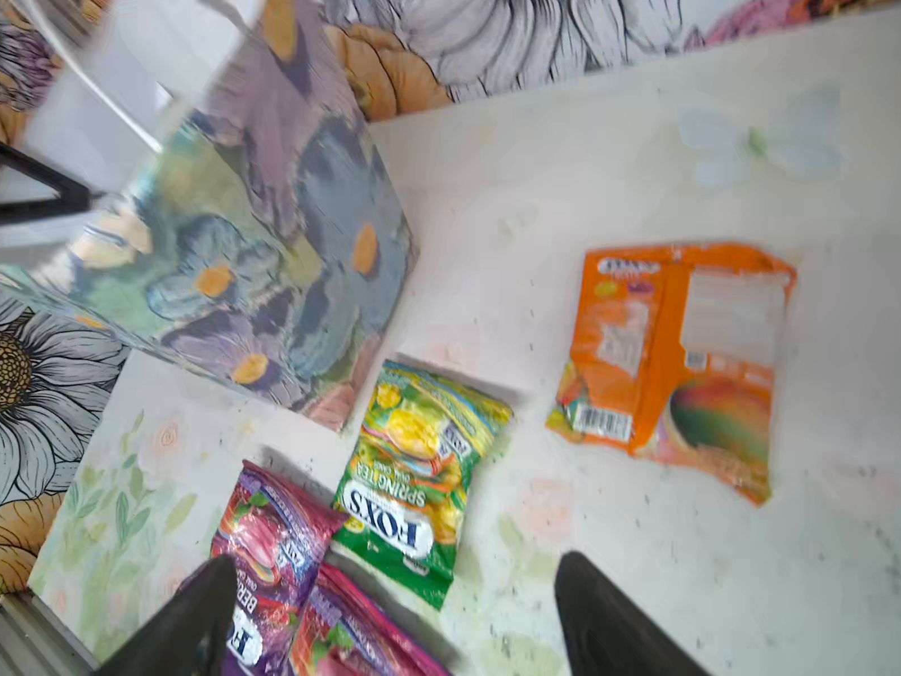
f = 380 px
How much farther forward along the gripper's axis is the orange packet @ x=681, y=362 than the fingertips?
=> Around 16.3 cm.
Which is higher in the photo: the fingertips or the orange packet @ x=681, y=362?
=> The orange packet @ x=681, y=362.
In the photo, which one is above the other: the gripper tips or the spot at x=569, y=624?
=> The gripper tips.
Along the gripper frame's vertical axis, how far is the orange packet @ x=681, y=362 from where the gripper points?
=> 3.0 cm down.
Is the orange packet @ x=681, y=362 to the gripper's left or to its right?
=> Right.
